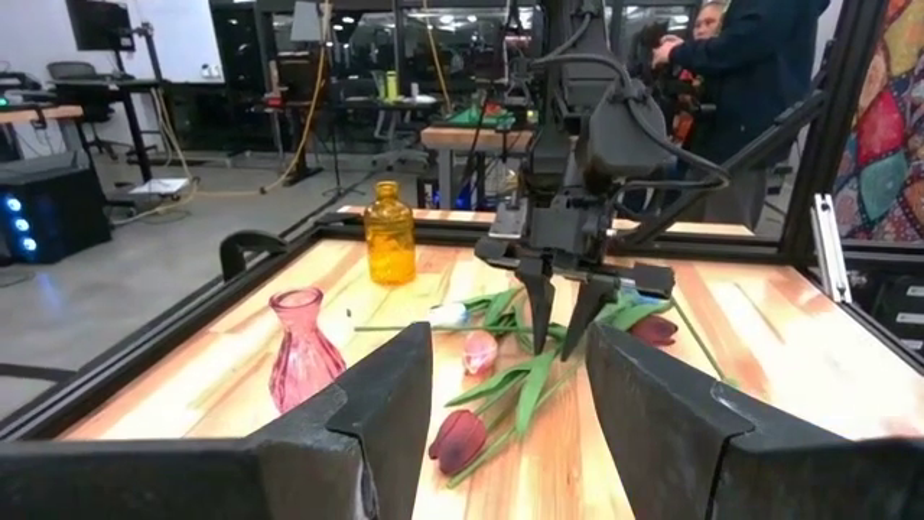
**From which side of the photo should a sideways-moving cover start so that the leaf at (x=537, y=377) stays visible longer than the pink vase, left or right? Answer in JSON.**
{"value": "left"}

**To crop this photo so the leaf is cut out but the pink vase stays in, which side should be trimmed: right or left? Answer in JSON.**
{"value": "right"}

